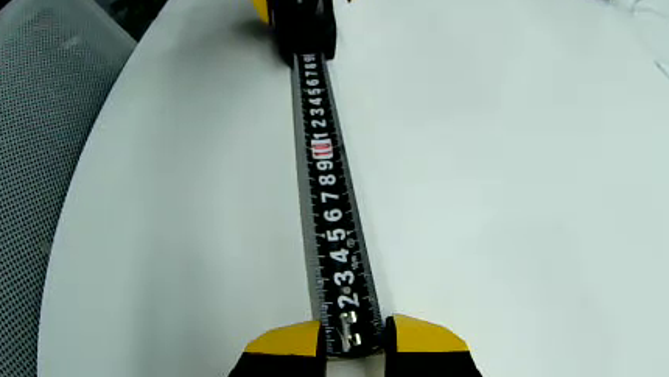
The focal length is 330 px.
1. Before I do anything, I need to know how wide the tape measure is. No need to be exact. Use a full sentence.
From the image, the width of the tape measure is estimated at 26 mm.
